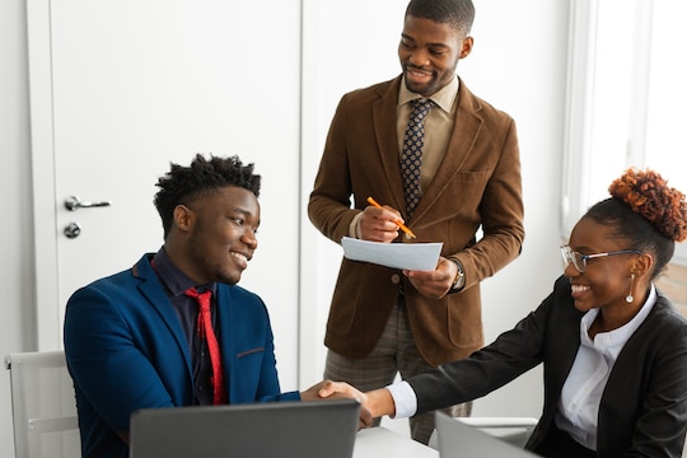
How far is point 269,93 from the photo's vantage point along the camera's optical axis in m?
3.50

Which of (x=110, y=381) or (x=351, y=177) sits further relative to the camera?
(x=351, y=177)

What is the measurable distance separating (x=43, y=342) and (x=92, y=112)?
29.7 inches

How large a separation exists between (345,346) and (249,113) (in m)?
1.08

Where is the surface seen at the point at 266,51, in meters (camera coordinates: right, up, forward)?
(-0.27, 0.61, 3.47)

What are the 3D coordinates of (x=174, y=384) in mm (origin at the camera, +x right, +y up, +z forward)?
(-349, -323, 2091)

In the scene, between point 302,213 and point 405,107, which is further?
point 302,213

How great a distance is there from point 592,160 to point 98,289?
2407 millimetres

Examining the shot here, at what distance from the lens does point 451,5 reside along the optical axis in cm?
259

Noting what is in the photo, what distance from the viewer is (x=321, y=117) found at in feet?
11.8

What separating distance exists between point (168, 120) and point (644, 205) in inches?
68.9

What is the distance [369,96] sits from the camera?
9.07ft

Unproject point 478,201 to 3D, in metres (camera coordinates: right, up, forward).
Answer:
(0.36, 0.07, 2.71)

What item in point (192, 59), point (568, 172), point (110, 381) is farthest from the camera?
point (568, 172)

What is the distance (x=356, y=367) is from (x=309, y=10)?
137 cm

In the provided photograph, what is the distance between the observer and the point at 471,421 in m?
2.25

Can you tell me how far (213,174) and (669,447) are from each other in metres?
1.11

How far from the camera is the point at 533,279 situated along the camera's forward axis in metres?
4.04

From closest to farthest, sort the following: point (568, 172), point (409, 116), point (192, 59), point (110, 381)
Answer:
point (110, 381)
point (409, 116)
point (192, 59)
point (568, 172)

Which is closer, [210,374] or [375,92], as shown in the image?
[210,374]

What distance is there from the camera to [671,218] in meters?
2.13

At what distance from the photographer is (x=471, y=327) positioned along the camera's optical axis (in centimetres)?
273

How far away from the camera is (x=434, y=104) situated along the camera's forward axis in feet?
8.87
